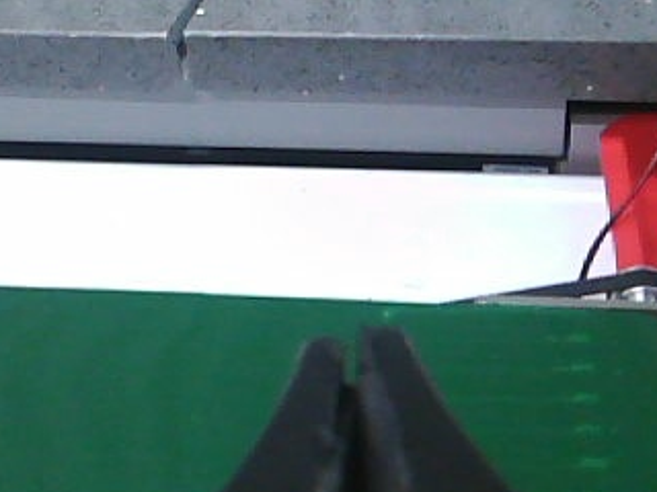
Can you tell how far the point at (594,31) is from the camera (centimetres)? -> ~53.4 cm
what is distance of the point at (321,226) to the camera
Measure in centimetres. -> ~57.6 cm
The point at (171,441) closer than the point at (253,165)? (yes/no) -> Yes
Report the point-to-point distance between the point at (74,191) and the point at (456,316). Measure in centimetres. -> ~30.5 cm
